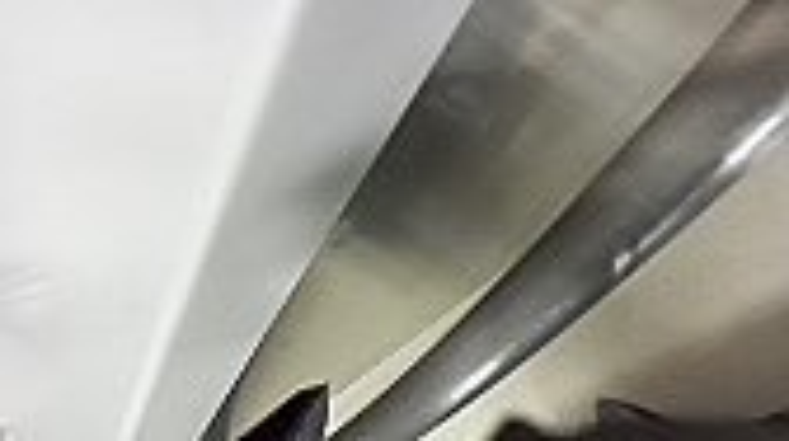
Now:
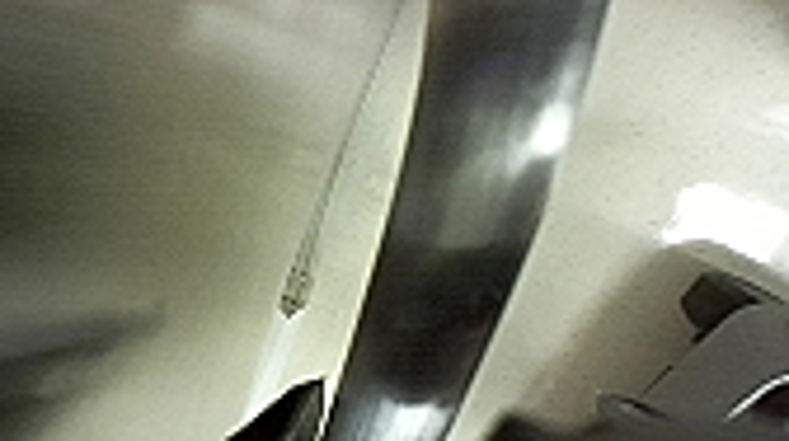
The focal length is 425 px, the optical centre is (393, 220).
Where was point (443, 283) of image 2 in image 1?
moved
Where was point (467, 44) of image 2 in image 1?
moved
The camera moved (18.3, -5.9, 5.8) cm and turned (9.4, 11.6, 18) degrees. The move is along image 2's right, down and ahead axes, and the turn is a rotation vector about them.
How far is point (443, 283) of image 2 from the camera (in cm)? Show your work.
In image 1: it moved, so can't triangulate
Depth ~ 11.4 cm
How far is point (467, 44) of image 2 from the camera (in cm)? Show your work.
In image 1: it moved, so can't triangulate
Depth ~ 9.9 cm
